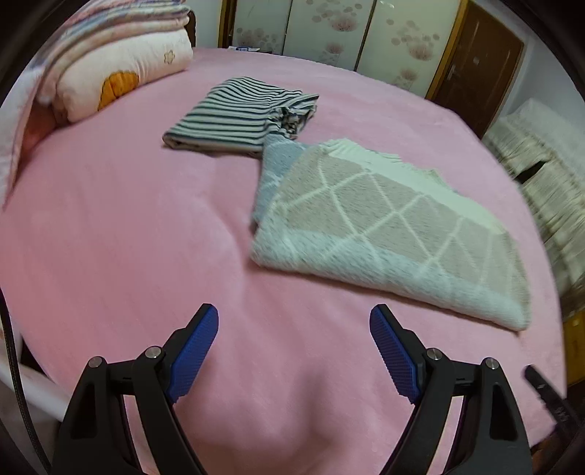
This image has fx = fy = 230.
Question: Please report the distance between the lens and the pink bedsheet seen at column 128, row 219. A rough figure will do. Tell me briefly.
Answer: 223 millimetres.

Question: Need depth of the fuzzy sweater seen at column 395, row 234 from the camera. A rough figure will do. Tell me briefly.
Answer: Somewhere near 242 millimetres.

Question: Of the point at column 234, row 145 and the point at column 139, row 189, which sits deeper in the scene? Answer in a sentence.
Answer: That would be the point at column 234, row 145.

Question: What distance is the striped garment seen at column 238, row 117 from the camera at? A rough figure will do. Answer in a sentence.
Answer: It's roughly 348 millimetres from the lens.

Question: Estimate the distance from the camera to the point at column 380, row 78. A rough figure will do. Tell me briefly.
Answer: Maybe 1528 millimetres.

